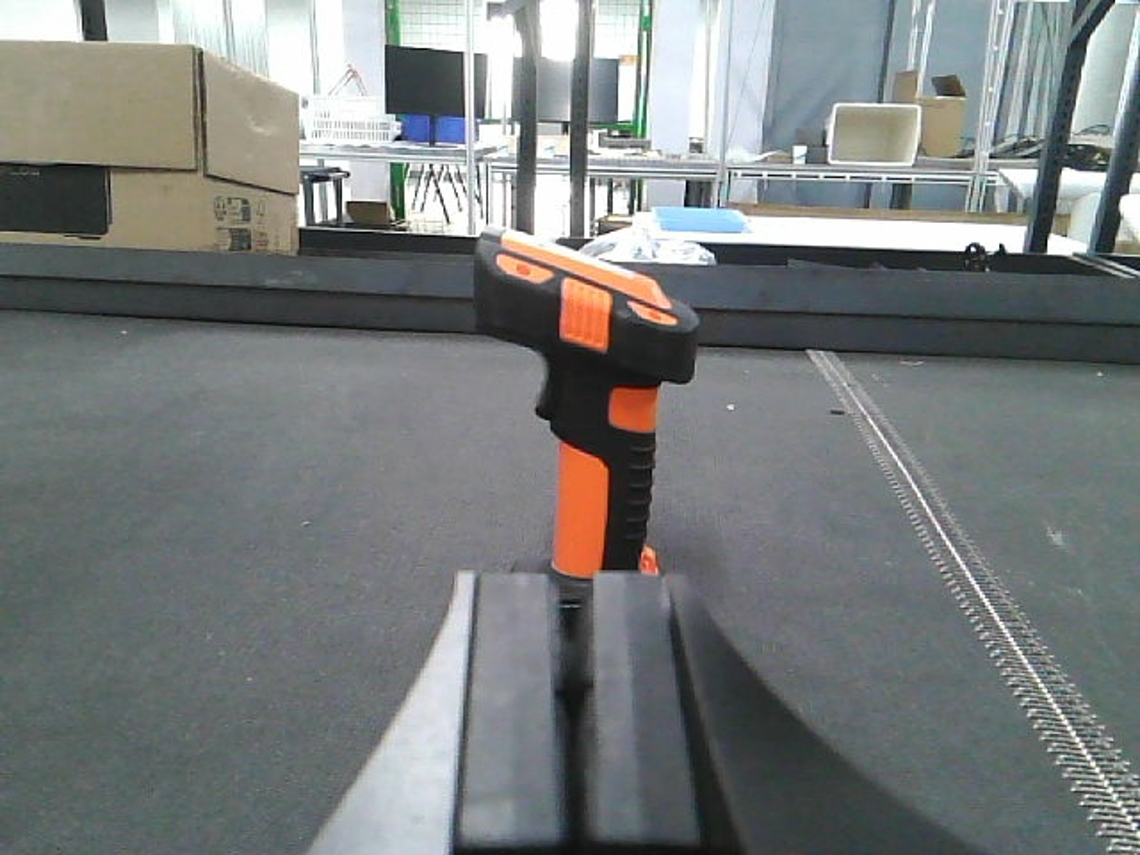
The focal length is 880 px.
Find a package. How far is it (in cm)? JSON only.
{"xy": [152, 146], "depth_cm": 96.6}
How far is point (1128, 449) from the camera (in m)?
0.67
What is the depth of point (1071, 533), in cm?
53.8
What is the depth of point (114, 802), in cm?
31.4
